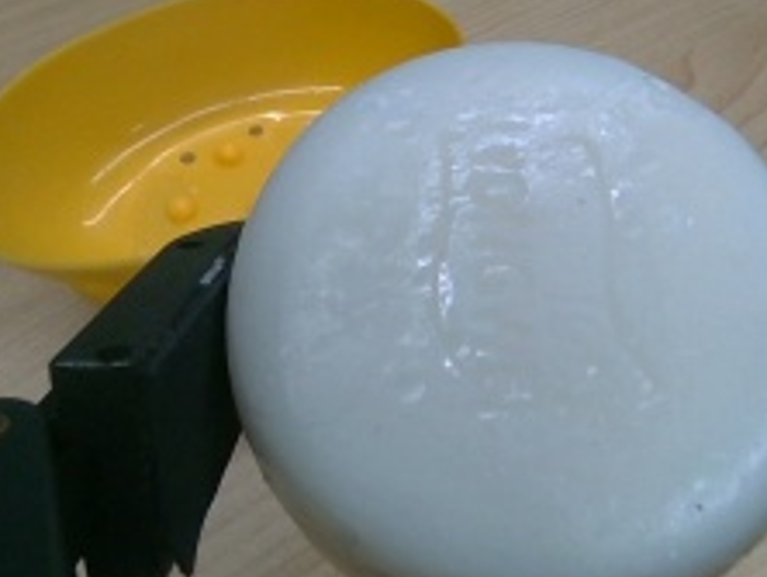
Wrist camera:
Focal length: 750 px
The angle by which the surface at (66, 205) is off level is 53 degrees.
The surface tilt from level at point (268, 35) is 57 degrees.
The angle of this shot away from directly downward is 27 degrees.
